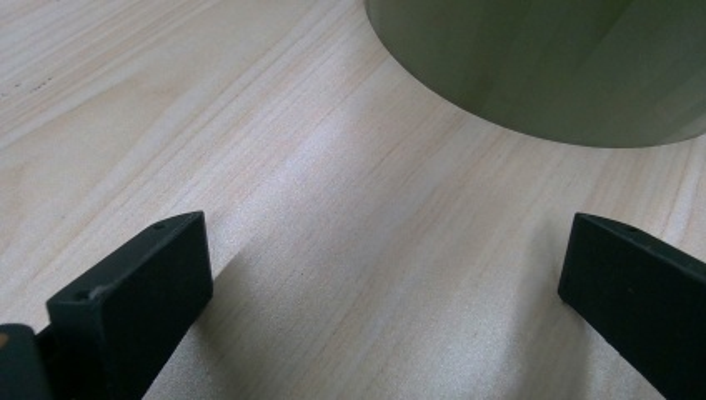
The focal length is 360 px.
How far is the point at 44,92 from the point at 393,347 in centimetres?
14.9

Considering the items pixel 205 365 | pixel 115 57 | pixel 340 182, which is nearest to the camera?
pixel 205 365

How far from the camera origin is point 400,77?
133mm

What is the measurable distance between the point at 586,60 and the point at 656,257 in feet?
0.174

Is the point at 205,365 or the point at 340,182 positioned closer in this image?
the point at 205,365

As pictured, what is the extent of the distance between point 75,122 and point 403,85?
0.378 ft

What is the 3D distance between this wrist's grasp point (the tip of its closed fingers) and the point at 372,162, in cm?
2.0

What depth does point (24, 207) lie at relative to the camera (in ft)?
0.358

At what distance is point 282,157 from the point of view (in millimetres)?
118

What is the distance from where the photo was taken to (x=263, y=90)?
13.0 centimetres

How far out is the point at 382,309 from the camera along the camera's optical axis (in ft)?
0.317

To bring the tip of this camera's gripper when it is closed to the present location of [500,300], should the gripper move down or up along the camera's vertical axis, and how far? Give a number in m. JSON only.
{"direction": "down", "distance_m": 0.020}

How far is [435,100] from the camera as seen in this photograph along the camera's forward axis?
12.8cm

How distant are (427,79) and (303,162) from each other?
2.12 inches

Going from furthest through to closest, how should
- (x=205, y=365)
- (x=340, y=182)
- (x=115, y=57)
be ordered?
(x=115, y=57) → (x=340, y=182) → (x=205, y=365)

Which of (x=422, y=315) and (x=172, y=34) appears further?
(x=172, y=34)

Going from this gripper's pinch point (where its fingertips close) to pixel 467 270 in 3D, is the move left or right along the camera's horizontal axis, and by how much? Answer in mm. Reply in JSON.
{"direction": "right", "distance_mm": 22}

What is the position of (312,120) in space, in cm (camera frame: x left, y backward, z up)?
(1.4, -12.4, 2.7)

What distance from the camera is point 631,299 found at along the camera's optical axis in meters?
0.069

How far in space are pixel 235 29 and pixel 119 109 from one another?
0.177ft

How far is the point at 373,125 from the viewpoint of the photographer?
0.405ft

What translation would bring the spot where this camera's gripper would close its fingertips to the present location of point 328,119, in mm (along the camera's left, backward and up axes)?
(18, -11, 35)

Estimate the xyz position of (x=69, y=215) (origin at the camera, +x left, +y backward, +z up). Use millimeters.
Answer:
(86, -108, -5)

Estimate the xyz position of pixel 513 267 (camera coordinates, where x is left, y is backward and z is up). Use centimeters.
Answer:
(-4.5, -10.2, -1.9)

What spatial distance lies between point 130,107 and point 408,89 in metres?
0.099

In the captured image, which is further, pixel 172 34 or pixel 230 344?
pixel 172 34

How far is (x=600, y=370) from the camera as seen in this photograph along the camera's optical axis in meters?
0.090
